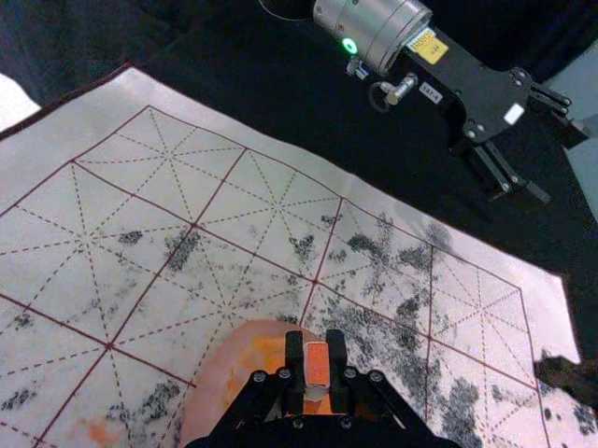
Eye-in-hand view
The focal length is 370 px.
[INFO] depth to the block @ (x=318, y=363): 15 cm
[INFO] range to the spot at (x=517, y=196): 25 cm
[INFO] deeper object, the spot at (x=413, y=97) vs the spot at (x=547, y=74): The spot at (x=547, y=74)
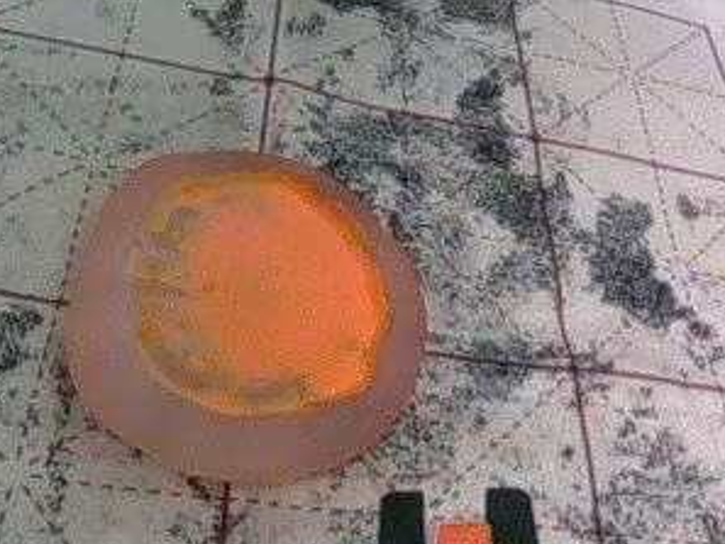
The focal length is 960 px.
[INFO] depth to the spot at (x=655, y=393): 29 cm
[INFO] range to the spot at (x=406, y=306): 27 cm
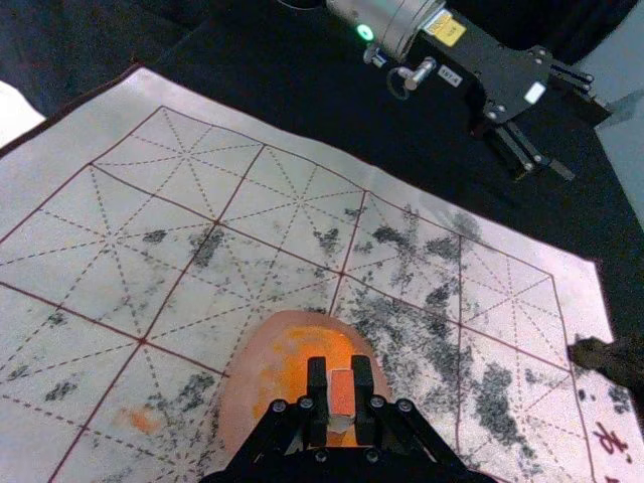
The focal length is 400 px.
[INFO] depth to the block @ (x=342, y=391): 15 cm
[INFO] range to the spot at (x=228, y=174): 32 cm
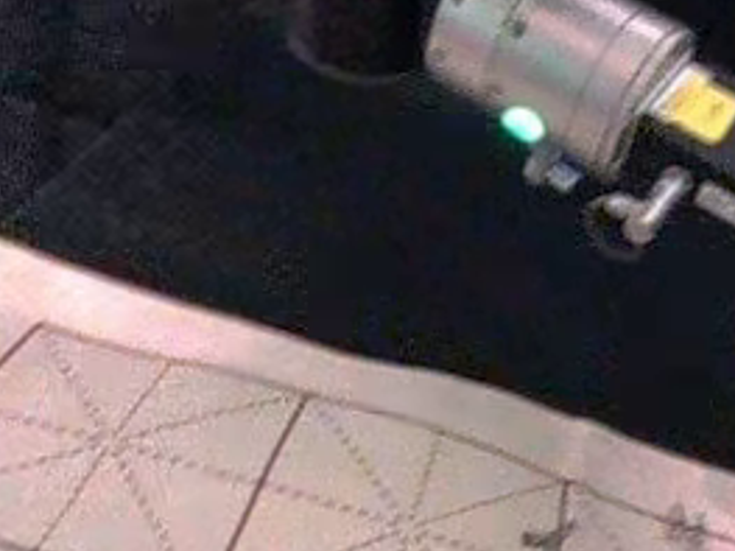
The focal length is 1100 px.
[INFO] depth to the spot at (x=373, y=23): 39 cm
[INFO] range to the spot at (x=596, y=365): 46 cm
